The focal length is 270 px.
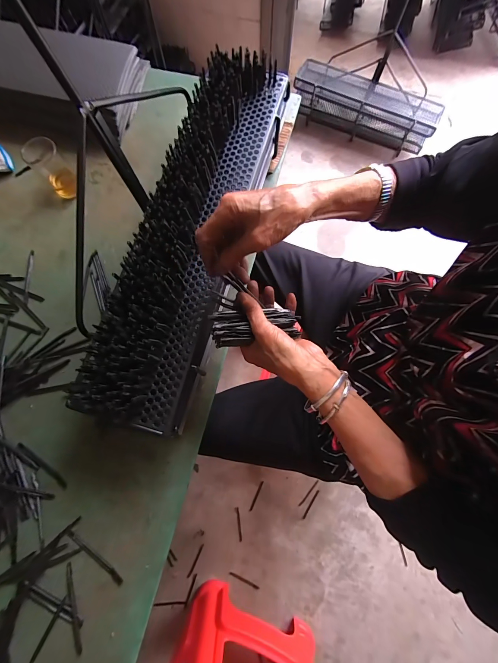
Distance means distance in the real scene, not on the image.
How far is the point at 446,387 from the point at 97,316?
50.1cm

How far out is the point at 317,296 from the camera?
0.53 meters

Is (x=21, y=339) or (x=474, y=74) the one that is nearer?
(x=21, y=339)

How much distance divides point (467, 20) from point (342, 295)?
5.768ft

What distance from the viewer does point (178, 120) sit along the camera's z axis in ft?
1.81

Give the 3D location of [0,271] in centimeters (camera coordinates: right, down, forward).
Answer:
(-45.3, -11.0, 48.8)

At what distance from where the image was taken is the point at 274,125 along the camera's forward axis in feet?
1.45

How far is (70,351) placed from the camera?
1.478 feet

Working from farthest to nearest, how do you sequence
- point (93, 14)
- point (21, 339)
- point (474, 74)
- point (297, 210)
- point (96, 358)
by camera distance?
1. point (474, 74)
2. point (93, 14)
3. point (21, 339)
4. point (96, 358)
5. point (297, 210)

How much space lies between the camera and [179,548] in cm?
88.7

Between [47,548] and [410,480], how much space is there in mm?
494

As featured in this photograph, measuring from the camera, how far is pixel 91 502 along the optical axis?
0.40 meters

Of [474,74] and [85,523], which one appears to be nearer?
[85,523]

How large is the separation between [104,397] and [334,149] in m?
1.48

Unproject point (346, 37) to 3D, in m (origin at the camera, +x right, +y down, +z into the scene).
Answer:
(0.543, -1.633, 1.490)

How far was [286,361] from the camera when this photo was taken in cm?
28.9

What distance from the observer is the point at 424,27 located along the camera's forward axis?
1514 mm

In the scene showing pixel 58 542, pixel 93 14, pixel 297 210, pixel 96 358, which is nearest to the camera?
pixel 297 210

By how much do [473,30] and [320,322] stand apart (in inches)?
72.86

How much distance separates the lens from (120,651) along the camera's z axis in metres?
0.36

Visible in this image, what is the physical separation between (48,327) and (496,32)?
2.26 metres

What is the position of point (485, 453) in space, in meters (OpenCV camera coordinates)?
(0.167, 0.086, 0.189)

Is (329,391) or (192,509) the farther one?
(192,509)
